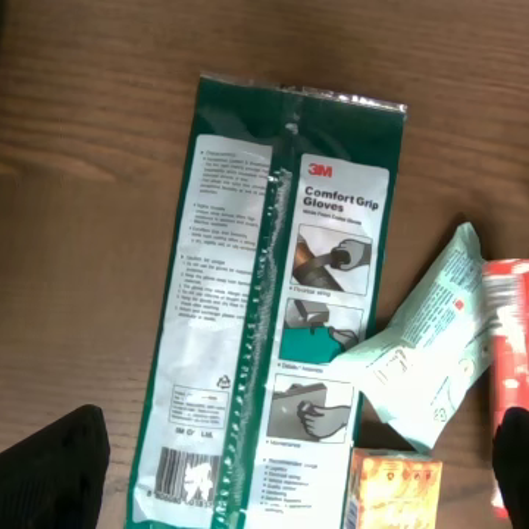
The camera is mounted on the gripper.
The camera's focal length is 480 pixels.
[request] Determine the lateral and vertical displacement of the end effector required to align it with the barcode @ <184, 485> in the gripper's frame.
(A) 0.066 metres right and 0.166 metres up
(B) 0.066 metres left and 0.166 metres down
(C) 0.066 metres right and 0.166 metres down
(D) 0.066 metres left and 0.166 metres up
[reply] (B) 0.066 metres left and 0.166 metres down
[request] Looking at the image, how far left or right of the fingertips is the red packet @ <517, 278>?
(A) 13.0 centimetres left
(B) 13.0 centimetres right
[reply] (B) 13.0 centimetres right
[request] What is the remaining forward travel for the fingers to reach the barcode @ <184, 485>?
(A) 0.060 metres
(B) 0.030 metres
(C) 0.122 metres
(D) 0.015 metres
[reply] (C) 0.122 metres
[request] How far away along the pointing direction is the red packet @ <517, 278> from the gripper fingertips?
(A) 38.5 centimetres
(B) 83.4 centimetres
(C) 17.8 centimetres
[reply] (C) 17.8 centimetres
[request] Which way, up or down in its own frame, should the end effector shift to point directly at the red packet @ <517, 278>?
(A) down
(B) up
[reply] (A) down
